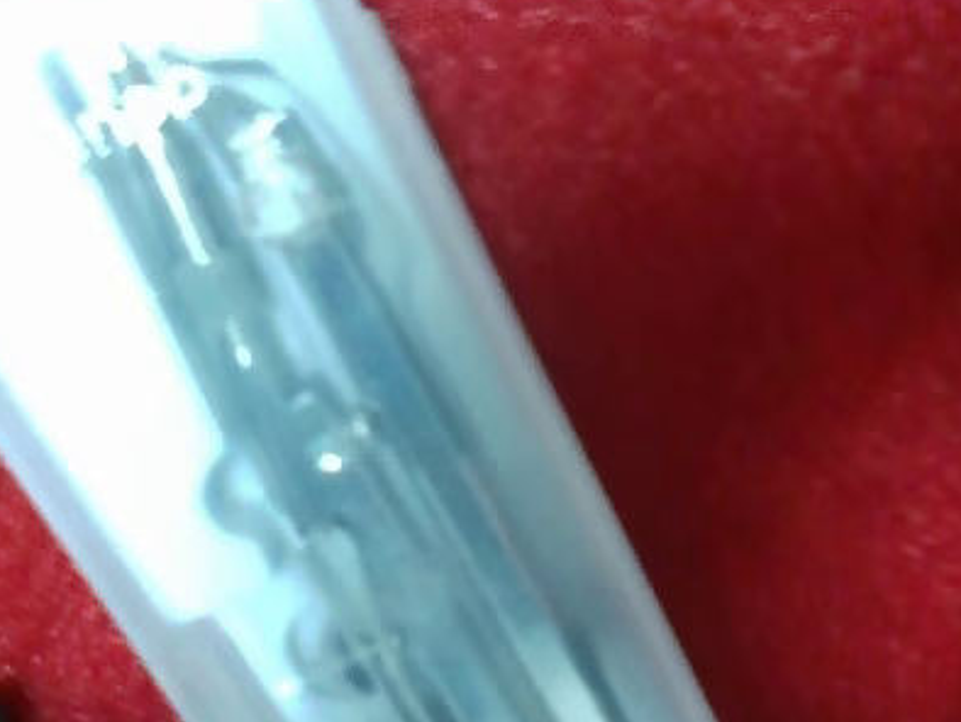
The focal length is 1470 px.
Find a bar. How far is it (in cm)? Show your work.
Location: (276, 467)
Opposite edges: (111, 614), (554, 398)
Apparent size = √((554 - 111)² + (614 - 398)²) = 493 px
Real size ≈ 3.8 cm
Distance = focal length · real size / apparent size = 1470 · 3.8 / 493 = 11.3 cm
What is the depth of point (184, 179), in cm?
9.8
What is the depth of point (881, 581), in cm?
13.1
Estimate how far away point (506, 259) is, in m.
0.114
